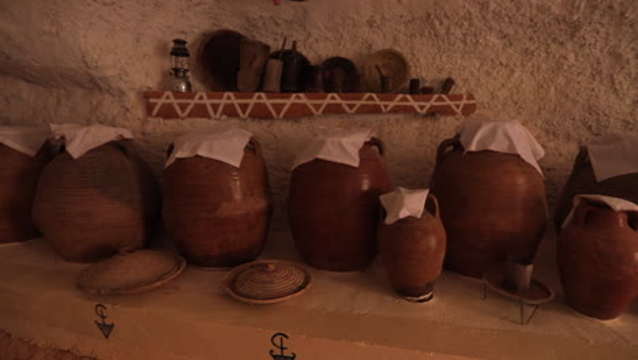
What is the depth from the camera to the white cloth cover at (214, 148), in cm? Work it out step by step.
Edge pixels: (172, 144), (247, 145)
Real span across the line of sight ≈ 31.6 cm
Span in pixels = √((247 − 172)² + (145 − 144)²) = 75 px
Focal length ≈ 340 px
Distance = focal length × real span ÷ span in pixels = 340 × 31.6 ÷ 75 = 143.3 cm
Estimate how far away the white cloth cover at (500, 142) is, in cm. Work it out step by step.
Edge pixels: (457, 127), (545, 154)
Real span across the line of sight ≈ 37.2 cm
Span in pixels = √((545 − 457)² + (154 − 127)²) = 92 px
Distance = focal length × real span ÷ span in pixels = 340 × 37.2 ÷ 92 = 137.5 cm
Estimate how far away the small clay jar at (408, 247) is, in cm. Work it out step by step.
Edge pixels: (428, 194), (428, 300)
Real span across the line of sight ≈ 37.7 cm
Span in pixels = 300 − 194 = 106 px
Distance = focal length × real span ÷ span in pixels = 340 × 37.7 ÷ 106 = 120.9 cm
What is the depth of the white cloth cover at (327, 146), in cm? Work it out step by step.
Edge pixels: (292, 167), (373, 133)
Real span across the line of sight ≈ 36.5 cm
Span in pixels = √((373 − 292)² + (167 − 133)²) = 88 px
Distance = focal length × real span ÷ span in pixels = 340 × 36.5 ÷ 88 = 141.0 cm
